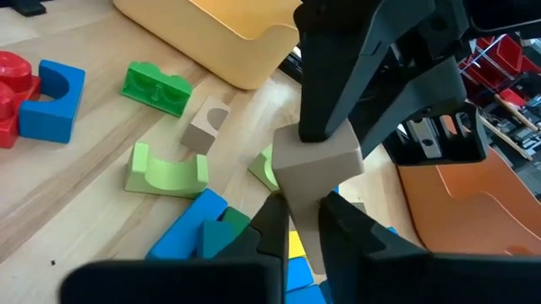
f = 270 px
The tan block near (199, 135) is the goal: which vertical direction on screen gets the green block near (161, 89) there? Return JSON. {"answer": "down"}
Does the tan block near (199, 135) have a width larger than 5 centimetres? Return JSON. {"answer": false}
Does the green block near (161, 89) stay within the width that fits between gripper fingers opened to 2 centimetres? Return JSON. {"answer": false}
